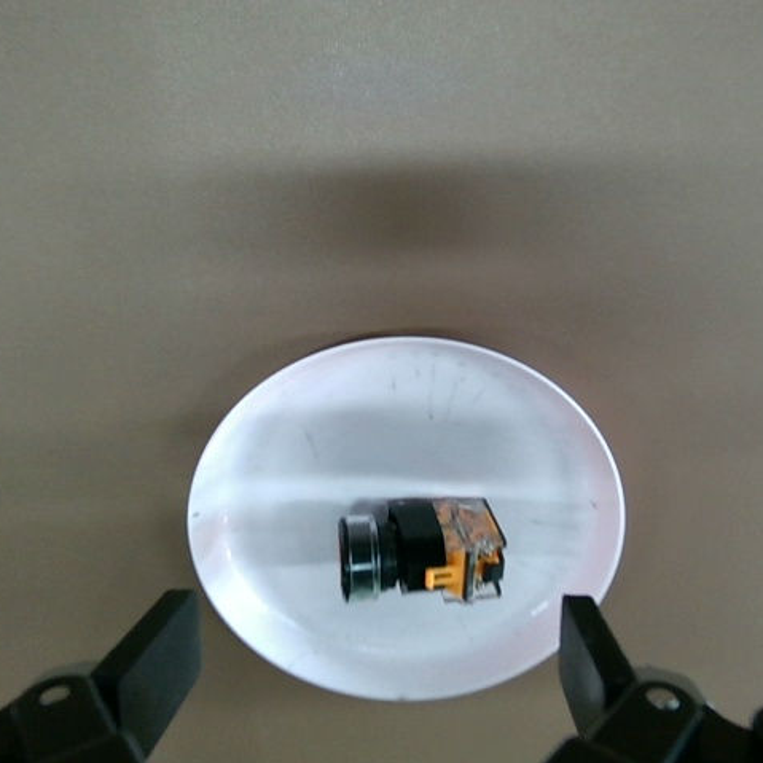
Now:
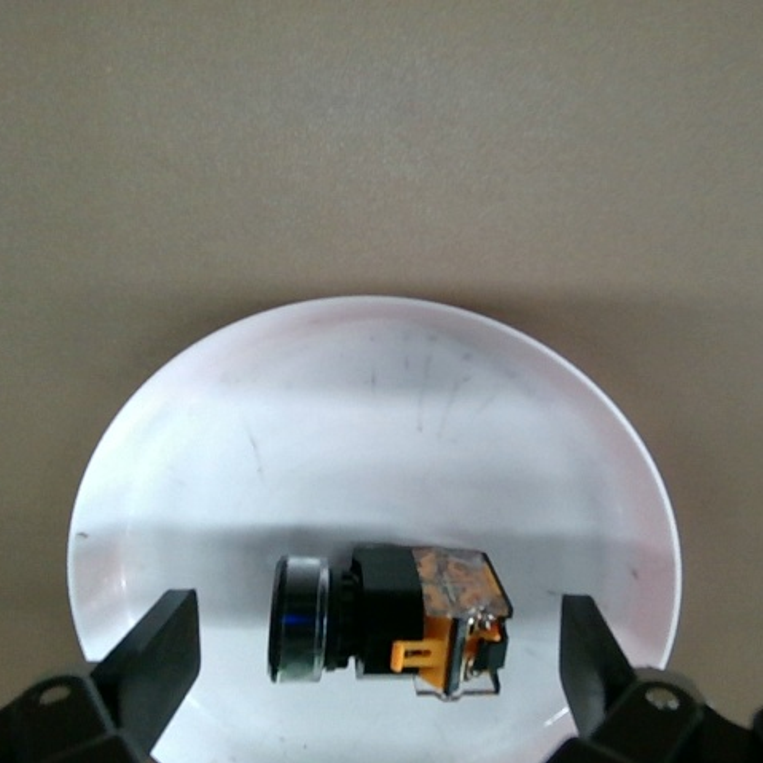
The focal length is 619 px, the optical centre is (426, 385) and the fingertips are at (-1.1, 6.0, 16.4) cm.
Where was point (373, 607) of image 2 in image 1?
[410, 549]
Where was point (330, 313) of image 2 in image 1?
[359, 347]
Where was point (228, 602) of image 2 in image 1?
[300, 547]
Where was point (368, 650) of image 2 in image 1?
[410, 577]
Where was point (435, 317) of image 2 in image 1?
[436, 344]
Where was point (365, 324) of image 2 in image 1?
[384, 349]
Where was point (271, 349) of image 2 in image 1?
[315, 373]
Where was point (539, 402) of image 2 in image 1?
[517, 392]
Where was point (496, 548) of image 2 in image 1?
[492, 495]
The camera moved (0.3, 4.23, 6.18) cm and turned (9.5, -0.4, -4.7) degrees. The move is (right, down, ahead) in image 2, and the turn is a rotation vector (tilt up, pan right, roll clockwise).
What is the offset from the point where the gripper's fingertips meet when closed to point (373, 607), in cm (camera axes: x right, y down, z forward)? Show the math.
Match in image 1: (410, 549)
Lens distortion: small
Corrected for the turn = (410, 549) rotated by (-9.5, 0.4, 4.7) degrees = (395, 663)
Parallax in y = 663 - 607 = 56 px
Pixels from centre = 663 - 385 = 278 px
Depth = (focal length · move down - pixels from centre · move ahead) / parallax = (619 · 4.23 - 278 · 6.18) / 56 = (2618.37 - 1718.04) / 56 = 900.33 / 56 = 16.1 cm
Right of the camera = (x - centre x) · depth / focal length = (373 - 426) · 16.1 / 619 = -1.4 cm
Down from the camera = (y - centre y) · depth / focal length = (607 - 385) · 16.1 / 619 = 5.8 cm
Offset = (right, down, depth) - fingertips = (-1.4, 5.8, 16.1) - (-1.1, 6.0, 16.4) = (-0.3, -0.2, -0.3) cm
Would closing now pinch that exact spot? yes
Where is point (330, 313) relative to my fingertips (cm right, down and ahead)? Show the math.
Match in image 1: (359, 347)
Lens distortion: small
Corrected for the turn = (359, 347) rotated by (-9.5, 0.4, 4.7) degrees = (362, 445)
Parallax in y = 445 - 313 = 132 px
Pixels from centre = 445 - 385 = 60 px
Depth = (focal length · move down - pixels from centre · move ahead) / parallax = (619 · 4.23 - 60 · 6.18) / 132 = (2618.37 - 370.8) / 132 = 2247.57 / 132 = 17.0 cm
Right of the camera = (x - centre x) · depth / focal length = (330 - 426) · 17.0 / 619 = -2.6 cm
Down from the camera = (y - centre y) · depth / focal length = (313 - 385) · 17.0 / 619 = -2.0 cm
Offset = (right, down, depth) - fingertips = (-2.6, -2.0, 17.0) - (-1.1, 6.0, 16.4) = (-1.5, -8.0, 0.6) cm
Would closing now pinch that exact spot? no
